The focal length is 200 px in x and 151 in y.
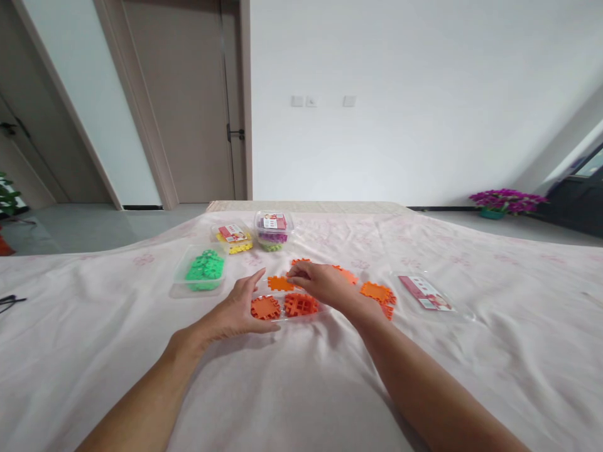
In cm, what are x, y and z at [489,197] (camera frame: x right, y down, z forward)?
(190.2, -39.6, 239.6)

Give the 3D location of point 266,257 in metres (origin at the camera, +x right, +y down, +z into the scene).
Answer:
(-0.103, 0.119, 0.548)

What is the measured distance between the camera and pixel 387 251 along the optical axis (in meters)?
0.656

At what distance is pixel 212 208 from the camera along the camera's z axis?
857 mm

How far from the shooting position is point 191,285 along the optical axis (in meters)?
0.406

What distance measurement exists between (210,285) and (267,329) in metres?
0.191

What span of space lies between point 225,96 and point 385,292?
6.701 ft

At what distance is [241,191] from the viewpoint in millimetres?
2087

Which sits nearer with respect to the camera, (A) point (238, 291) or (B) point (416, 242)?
(A) point (238, 291)

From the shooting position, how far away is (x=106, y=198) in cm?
178.2

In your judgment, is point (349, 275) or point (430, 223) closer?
point (349, 275)

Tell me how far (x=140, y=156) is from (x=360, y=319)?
2.135m

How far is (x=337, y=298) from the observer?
0.302 metres

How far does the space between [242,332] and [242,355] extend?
65 mm

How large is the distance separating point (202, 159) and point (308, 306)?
1972 millimetres

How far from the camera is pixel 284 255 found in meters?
0.567

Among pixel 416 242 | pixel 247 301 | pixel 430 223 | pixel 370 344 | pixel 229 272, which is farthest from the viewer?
pixel 430 223

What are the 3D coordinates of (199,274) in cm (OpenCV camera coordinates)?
(-23.7, 14.8, 41.9)

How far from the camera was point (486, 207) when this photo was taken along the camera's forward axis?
243.6 cm

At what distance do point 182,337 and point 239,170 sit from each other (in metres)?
2.000

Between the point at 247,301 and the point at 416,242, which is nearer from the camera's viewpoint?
the point at 247,301

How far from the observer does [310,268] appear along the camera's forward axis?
34.5 centimetres

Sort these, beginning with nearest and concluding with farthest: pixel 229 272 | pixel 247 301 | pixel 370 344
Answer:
1. pixel 370 344
2. pixel 247 301
3. pixel 229 272
